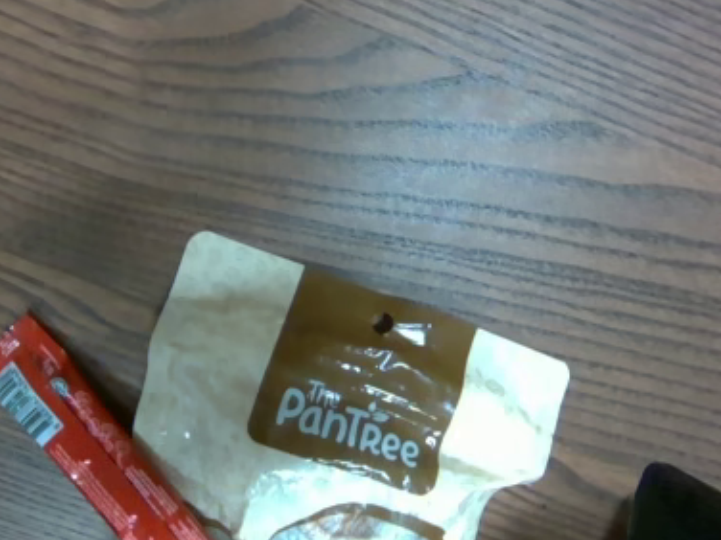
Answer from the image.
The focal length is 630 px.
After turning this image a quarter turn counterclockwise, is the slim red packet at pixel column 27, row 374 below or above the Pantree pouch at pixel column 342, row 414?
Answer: below
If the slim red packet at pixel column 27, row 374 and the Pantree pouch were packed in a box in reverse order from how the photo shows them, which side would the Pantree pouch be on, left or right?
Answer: left
